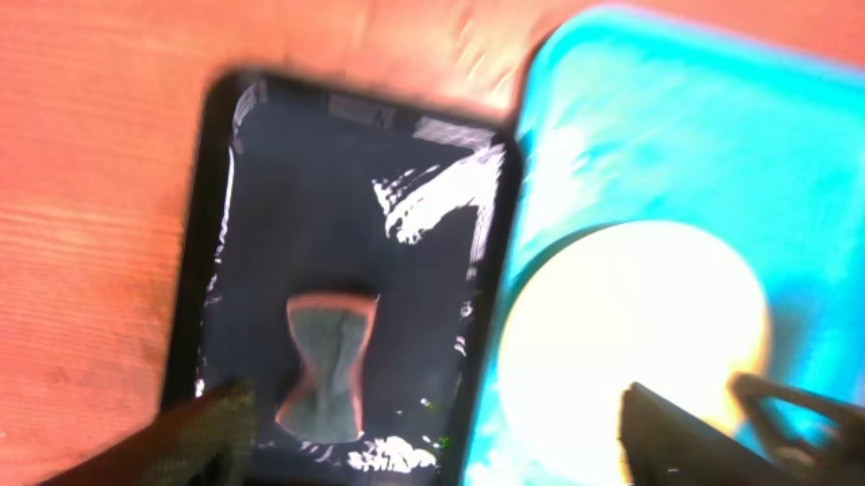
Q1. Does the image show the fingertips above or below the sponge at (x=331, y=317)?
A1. Below.

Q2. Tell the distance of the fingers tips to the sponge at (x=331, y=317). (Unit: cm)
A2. ~19.2 centimetres.

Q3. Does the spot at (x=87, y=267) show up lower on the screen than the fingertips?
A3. No.

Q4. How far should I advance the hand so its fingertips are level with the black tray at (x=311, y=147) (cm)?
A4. ~21.0 centimetres.

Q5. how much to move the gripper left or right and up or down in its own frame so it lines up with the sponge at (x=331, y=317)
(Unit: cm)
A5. 6.4 centimetres left; 9.1 centimetres down.

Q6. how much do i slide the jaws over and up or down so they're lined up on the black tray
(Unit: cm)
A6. 7.9 centimetres left; 0.4 centimetres up.

